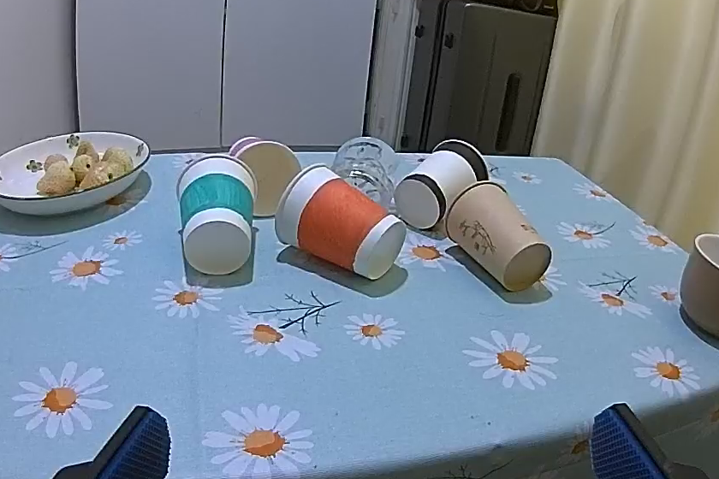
Q1. Which horizontal direction should the beige paper cup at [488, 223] be moved so that it is in the centre of the image, not off to one side?
A1. left

Q2. The beige paper cup narrower than 4 centimetres? Return a boolean.
A2. false

